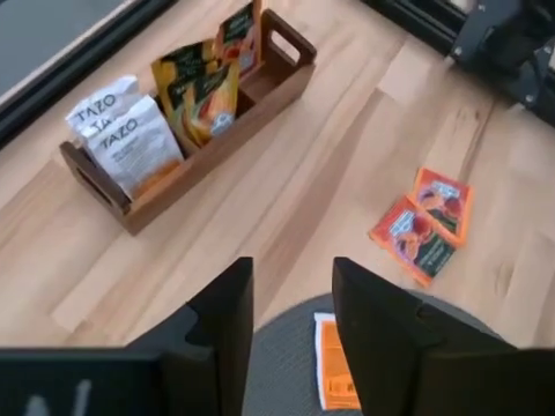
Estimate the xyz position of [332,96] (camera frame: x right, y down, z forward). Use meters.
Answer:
(0.063, -0.129, 0.437)

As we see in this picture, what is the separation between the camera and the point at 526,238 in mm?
429

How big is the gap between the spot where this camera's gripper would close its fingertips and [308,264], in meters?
0.247

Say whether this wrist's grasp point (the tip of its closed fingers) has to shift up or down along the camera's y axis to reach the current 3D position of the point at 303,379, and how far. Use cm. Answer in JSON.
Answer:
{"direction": "down", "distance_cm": 12.4}

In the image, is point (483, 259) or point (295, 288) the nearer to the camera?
point (295, 288)

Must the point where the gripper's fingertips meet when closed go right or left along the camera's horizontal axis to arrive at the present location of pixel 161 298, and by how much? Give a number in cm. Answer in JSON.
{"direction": "left", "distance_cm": 10.3}

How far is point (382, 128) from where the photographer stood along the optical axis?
437 millimetres

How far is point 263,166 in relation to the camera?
14.95 inches

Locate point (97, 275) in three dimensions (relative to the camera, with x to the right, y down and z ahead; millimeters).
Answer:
(-150, 56, 304)

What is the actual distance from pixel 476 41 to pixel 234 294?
1.783 feet

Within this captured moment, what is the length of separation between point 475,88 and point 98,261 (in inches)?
19.60

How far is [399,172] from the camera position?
419mm

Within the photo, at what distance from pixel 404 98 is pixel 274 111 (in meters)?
0.180

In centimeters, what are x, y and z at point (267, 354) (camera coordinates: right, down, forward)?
(-0.9, 12.3, 31.3)

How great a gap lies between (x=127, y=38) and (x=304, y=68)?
7.53 inches

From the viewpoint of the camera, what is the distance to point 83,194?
325 millimetres

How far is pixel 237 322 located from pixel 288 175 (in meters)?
0.314

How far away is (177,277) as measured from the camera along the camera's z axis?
320mm

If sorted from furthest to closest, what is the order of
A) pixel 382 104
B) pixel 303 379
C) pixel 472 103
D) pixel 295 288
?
1. pixel 472 103
2. pixel 382 104
3. pixel 295 288
4. pixel 303 379

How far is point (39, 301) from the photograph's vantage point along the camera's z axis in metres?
0.287

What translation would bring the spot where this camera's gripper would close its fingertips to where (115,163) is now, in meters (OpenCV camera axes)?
(-0.132, -0.055, 0.177)

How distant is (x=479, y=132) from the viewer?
0.473 m

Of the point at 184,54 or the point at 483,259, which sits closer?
the point at 184,54

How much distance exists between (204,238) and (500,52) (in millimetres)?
432

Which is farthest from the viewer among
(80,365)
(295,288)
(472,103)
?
(472,103)

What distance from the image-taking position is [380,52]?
483 millimetres

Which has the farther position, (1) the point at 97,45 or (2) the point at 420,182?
(2) the point at 420,182
